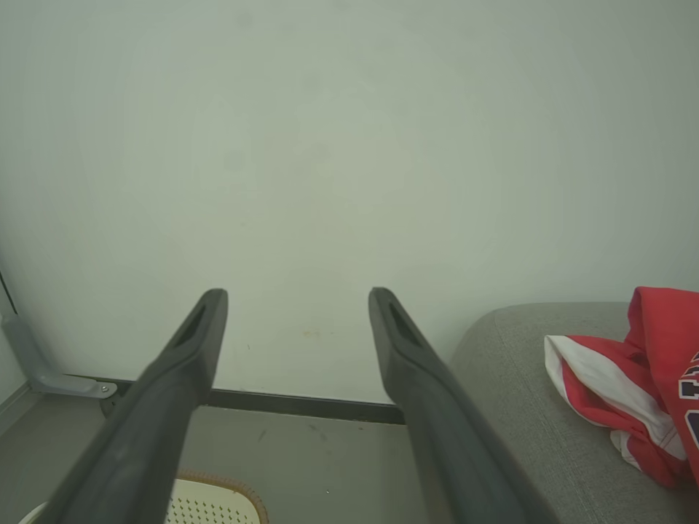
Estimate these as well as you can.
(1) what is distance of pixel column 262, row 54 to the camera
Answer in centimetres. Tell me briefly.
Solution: From the viewpoint of this photo, pixel column 262, row 54 is 49.5 cm away.
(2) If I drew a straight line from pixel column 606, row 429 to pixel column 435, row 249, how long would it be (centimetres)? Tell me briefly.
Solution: Going straight from pixel column 606, row 429 to pixel column 435, row 249 covers 33.5 cm.
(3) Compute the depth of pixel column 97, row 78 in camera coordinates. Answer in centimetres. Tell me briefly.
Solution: In this image, the depth of pixel column 97, row 78 is roughly 51.6 cm.
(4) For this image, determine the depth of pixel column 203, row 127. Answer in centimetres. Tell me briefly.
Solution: In camera coordinates, pixel column 203, row 127 has a depth of 54.0 cm.
